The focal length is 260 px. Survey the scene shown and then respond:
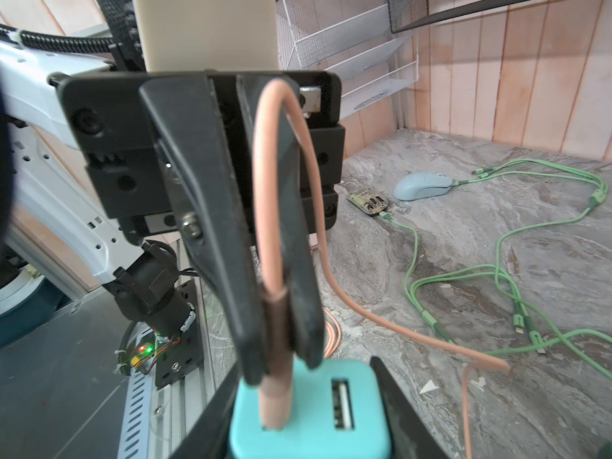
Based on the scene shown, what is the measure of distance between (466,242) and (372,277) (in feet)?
0.512

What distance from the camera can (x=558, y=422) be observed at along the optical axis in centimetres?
22.2

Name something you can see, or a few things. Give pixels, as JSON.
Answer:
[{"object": "teal charger", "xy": [306, 422]}, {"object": "green cable", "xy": [596, 194]}, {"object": "pink cable", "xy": [271, 222]}, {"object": "pink plug", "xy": [273, 380]}]

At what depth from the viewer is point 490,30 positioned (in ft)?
1.733

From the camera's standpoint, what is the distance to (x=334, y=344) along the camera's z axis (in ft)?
1.125

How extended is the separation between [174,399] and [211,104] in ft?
1.356

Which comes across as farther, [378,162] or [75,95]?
[378,162]

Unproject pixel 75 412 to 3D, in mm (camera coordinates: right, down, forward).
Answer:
(-349, 260, 397)

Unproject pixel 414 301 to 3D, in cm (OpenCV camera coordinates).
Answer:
(14.9, 9.1, 34.8)

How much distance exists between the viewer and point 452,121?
2.254 feet

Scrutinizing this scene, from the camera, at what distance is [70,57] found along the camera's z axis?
204mm

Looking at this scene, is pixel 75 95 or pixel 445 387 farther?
pixel 445 387

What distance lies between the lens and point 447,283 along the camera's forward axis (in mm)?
354

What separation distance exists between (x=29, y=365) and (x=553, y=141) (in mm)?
1130

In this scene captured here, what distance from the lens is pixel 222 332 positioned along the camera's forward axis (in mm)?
423

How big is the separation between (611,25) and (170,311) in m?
0.802

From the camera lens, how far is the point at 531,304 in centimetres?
28.4

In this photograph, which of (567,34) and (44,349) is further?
(44,349)
